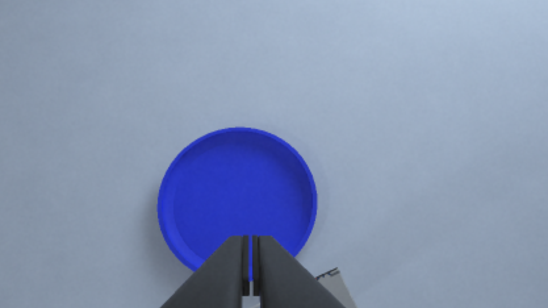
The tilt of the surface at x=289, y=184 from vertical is 90°.
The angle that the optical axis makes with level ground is 65°.
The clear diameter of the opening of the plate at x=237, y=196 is 12 centimetres.
